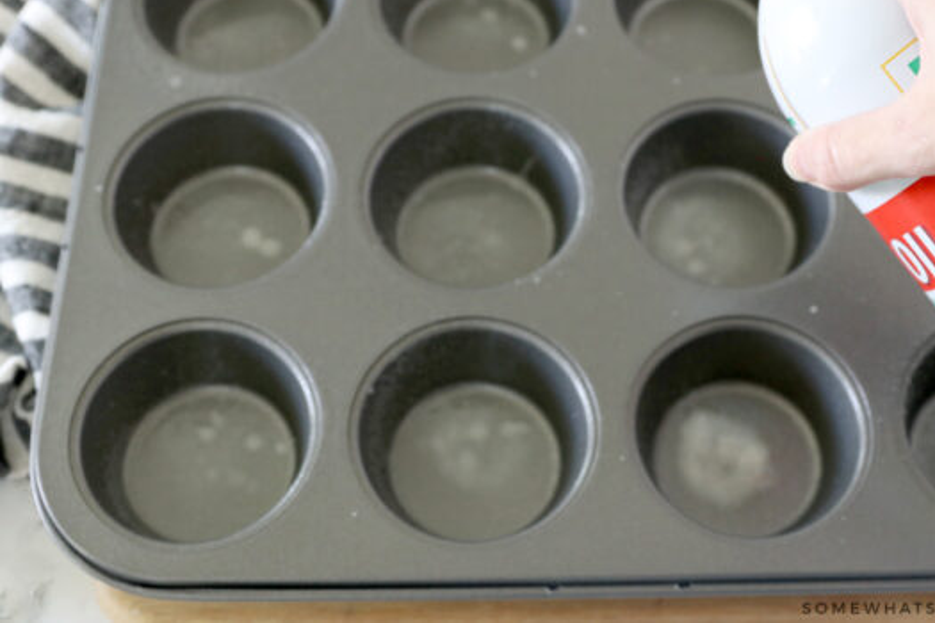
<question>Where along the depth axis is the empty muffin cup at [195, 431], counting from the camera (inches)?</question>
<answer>Roughly 25 in.</answer>
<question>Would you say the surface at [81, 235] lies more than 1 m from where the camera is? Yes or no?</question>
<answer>No.</answer>
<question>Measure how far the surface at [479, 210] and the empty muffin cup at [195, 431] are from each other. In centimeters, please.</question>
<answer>Roughly 11 cm.</answer>
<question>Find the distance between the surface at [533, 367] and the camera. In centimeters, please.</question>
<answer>Roughly 62 cm.</answer>
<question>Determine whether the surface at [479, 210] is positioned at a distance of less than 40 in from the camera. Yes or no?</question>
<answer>Yes.</answer>
